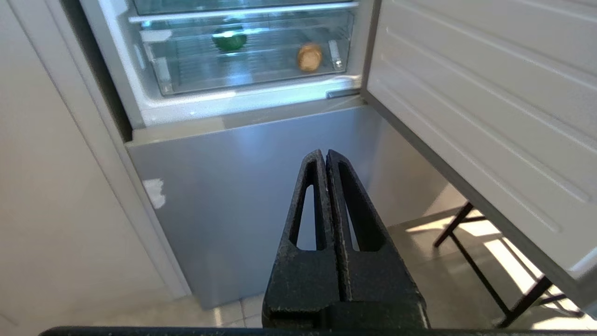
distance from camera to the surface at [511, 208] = 427 mm.
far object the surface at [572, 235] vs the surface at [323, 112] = The surface at [323, 112].
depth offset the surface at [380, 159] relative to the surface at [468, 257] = -253 mm.
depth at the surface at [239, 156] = 733 mm.
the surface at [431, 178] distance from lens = 1181 mm.
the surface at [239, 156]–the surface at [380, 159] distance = 437 mm.
